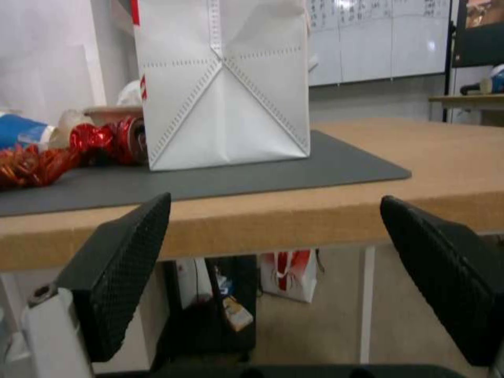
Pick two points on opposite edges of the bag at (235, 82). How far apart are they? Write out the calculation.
Real span ≈ 19.3 cm
Endpoints: (140, 85), (307, 80)
Span in pixels = √((307 - 140)² + (85 - 80)²) = 167 px
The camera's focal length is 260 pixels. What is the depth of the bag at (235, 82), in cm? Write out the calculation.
Distance = focal length · real span / span in pixels = 260 · 19.3 / 167 = 30.0 cm
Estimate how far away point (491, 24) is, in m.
1.013
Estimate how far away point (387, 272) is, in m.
1.567
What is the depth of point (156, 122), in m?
0.306
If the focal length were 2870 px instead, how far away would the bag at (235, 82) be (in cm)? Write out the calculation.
Distance = focal length · real span / span in pixels = 2870 · 19.3 / 167 = 331.7 cm
